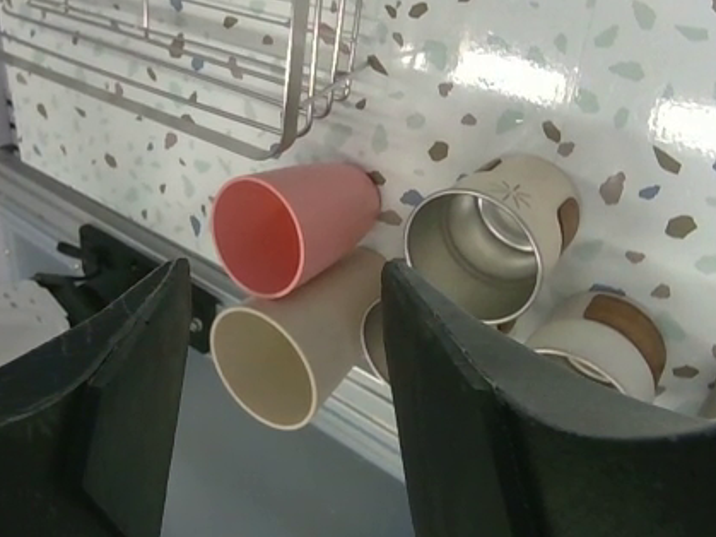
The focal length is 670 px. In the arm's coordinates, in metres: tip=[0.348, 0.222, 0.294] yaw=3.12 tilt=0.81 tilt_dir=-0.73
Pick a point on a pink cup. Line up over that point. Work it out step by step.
Pink cup: at (320, 223)
Going straight down, the gripper lands at: (619, 71)
Gap right in the picture ≈ -0.135 m
Gap up in the picture ≈ -0.098 m
Picture right, in the arm's axes = (cos(yaw), sin(yaw)) = (cos(3.12), sin(3.12)) = (-1.000, 0.022)
Picture up, in the arm's axes = (-sin(yaw), cos(yaw)) = (-0.022, -1.000)
Move = gap right × picture right + gap up × picture up = -0.135 × (-1.000, 0.022) + (-0.098) × (-0.022, -1.000) = (0.137, 0.095) m
New position = tip + move = (0.348, 0.222) + (0.137, 0.095) = (0.485, 0.317) m
Distance to move = √(0.137² + 0.095²) = 0.167 m
Lined up before moving (within 0.02 m)? 0.167 ≥ 0.02, so no
